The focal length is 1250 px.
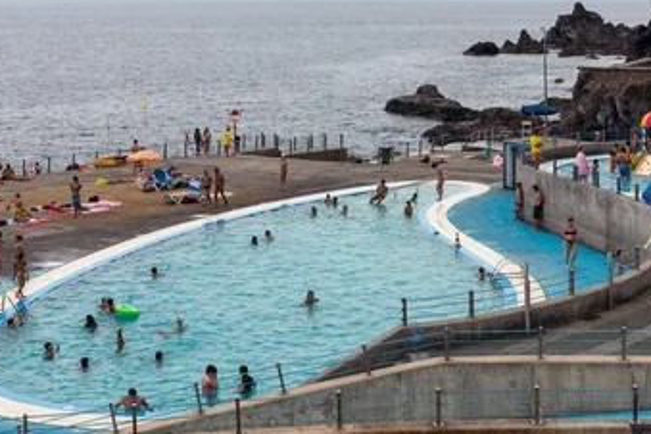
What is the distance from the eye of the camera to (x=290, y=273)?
3378 cm

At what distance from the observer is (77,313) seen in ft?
97.8

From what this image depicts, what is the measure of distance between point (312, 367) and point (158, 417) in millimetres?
5164

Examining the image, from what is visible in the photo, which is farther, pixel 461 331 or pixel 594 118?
pixel 594 118

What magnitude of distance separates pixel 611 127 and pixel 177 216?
4172 cm

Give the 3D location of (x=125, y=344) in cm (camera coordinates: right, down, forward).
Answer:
(-432, 276, 2768)

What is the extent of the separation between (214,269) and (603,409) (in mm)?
15723

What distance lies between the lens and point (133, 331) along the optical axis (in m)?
28.7

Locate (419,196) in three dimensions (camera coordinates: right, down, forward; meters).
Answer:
(3.28, -0.70, 43.58)

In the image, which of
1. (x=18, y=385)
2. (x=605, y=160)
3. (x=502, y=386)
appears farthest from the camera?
(x=605, y=160)

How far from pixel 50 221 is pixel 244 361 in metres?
14.5

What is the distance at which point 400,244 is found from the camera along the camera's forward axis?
1454 inches

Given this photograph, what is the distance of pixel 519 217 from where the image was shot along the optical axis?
3991 cm

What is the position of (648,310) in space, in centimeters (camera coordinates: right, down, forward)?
(653, 189, 2507)

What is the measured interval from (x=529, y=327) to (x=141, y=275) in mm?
12555

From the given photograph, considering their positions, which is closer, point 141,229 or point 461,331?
point 461,331

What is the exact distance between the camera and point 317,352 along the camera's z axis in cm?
2713

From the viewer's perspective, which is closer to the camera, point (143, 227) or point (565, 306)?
point (565, 306)

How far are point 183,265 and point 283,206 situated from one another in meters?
8.33

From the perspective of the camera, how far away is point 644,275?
2669 centimetres

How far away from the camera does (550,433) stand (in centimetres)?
1807

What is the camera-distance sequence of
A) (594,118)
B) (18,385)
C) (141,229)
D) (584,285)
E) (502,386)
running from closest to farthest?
(502,386)
(18,385)
(584,285)
(141,229)
(594,118)

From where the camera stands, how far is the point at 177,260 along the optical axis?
115ft
